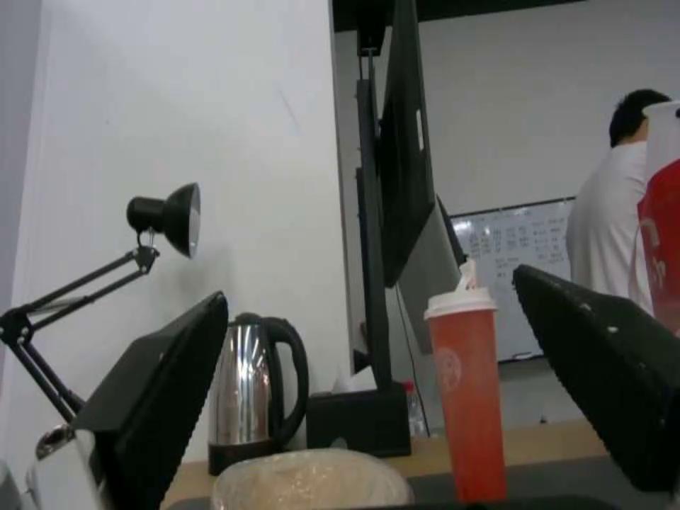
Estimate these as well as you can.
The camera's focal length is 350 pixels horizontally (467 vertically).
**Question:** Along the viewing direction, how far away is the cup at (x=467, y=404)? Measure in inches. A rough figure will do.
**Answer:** The image puts the cup at (x=467, y=404) at a depth of 16 inches.

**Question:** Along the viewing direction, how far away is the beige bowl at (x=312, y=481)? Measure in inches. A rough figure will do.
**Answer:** The image puts the beige bowl at (x=312, y=481) at a depth of 15 inches.

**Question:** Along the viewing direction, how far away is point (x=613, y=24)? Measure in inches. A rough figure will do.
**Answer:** The image puts point (x=613, y=24) at a depth of 122 inches.

